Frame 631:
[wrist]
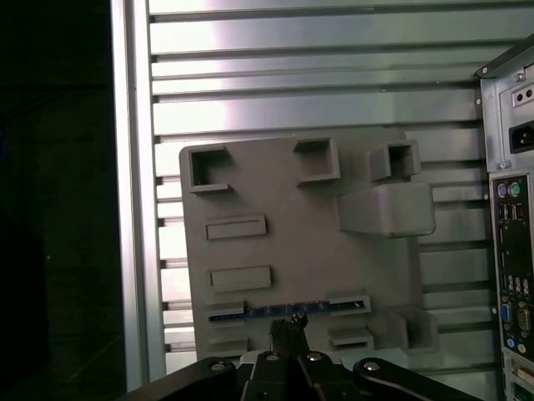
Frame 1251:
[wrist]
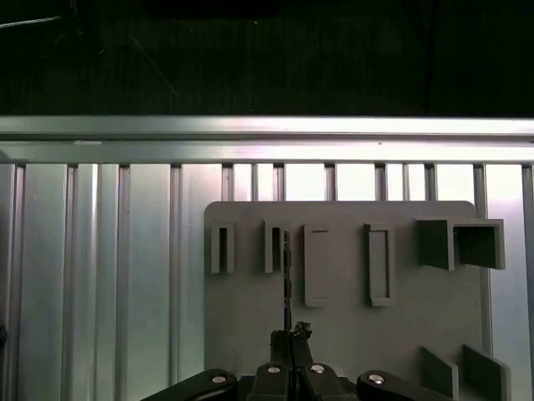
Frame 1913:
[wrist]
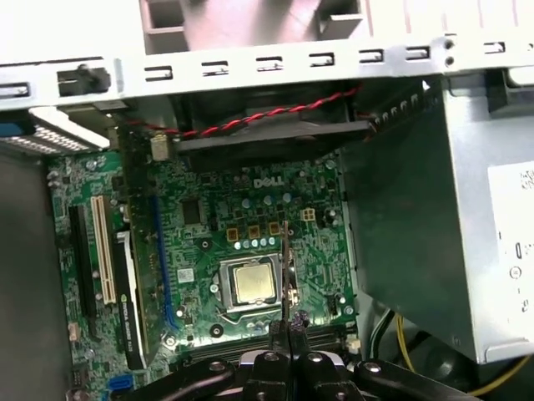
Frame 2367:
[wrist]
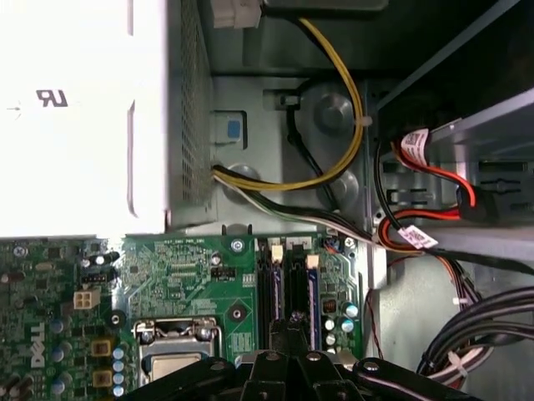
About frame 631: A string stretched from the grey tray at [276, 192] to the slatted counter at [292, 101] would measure 3.6 in.
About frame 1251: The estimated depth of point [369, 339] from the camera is 9.6 in.
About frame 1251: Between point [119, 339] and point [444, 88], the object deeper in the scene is point [444, 88].
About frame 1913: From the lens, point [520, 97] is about 6.0 in away.
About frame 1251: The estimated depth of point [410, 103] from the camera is 41.8 in.
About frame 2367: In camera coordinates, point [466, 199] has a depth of 5.9 in.
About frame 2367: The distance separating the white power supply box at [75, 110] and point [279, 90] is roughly 7.0 in.
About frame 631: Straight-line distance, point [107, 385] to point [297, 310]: 44.2 in.
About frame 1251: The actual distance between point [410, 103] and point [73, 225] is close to 42.3 in.
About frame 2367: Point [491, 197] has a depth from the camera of 5.8 in.
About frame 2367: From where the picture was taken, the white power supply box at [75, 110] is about 2.7 in away.
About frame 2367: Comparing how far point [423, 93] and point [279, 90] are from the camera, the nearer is point [423, 93].
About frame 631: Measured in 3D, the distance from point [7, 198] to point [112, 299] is 19.9 in.
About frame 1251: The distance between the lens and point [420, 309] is 9.7 in.
